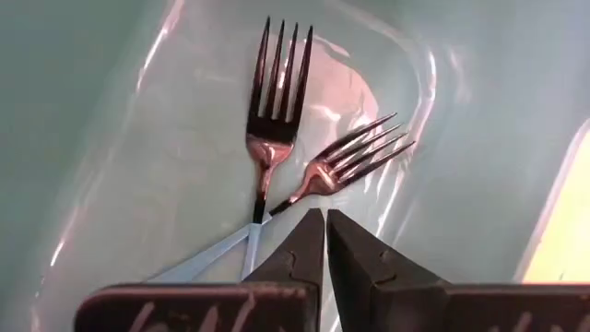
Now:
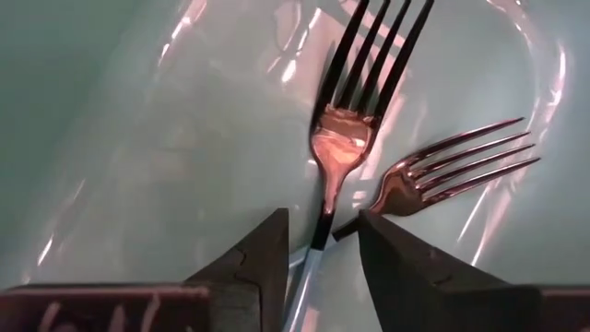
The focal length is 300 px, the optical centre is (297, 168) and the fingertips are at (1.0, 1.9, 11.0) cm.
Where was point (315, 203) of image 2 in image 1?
[253, 190]
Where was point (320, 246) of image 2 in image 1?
[258, 221]
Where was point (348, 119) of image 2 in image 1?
[273, 126]
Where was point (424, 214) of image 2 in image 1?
[342, 192]
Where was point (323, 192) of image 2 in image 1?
[258, 182]
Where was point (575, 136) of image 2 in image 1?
[451, 122]
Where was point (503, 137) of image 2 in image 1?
[387, 129]
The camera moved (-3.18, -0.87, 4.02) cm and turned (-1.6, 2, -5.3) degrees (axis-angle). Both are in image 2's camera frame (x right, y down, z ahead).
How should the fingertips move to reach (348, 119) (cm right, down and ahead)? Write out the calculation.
In image 1: (273, 126)
Lens distortion: small
Without the rotation = (273, 126) rotated by (1.6, -2, 5.3) degrees = (267, 115)
Parallax in x = 267 − 348 = -81 px
Pixels from centre = 267 − 297 = -30 px
Depth = (focal length × move right − pixels from centre × move ahead) / parallax = (300 × (-3.18) − (-30) × 4.02) / (-81) = (-954 − (-120.6)) / (-81) = -833.4 / (-81) = 10.3 cm
Right of the camera = (x − centre x) × depth / focal length = (348 − 297) × 10.3 / 300 = 1.8 cm
Down from the camera = (y − centre y) × depth / focal length = (119 − 168) × 10.3 / 300 = -1.7 cm
Offset = (right, down, depth) − fingertips = (1.8, -1.7, 10.3) − (1.0, 1.9, 11.0) = (0.8, -3.6, -0.7) cm
Is that point where the fingertips would close? no
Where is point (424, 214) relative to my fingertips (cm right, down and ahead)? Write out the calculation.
In image 1: (342, 192)
Lens distortion: small
Without the rotation = (342, 192) rotated by (1.6, -2, 5.3) degrees = (329, 187)
Parallax in x = 329 − 424 = -95 px
Pixels from centre = 329 − 297 = 32 px
Depth = (focal length × move right − pixels from centre × move ahead) / parallax = (300 × (-3.18) − 32 × 4.02) / (-95) = (-954 − 128.64) / (-95) = -1082.64 / (-95) = 11.4 cm
Right of the camera = (x − centre x) × depth / focal length = (424 − 297) × 11.4 / 300 = 4.8 cm
Down from the camera = (y − centre y) × depth / focal length = (214 − 168) × 11.4 / 300 = 1.7 cm
Offset = (right, down, depth) − fingertips = (4.8, 1.7, 11.4) − (1.0, 1.9, 11.0) = (3.8, -0.2, 0.4) cm
Is that point where the fingertips would close? maybe
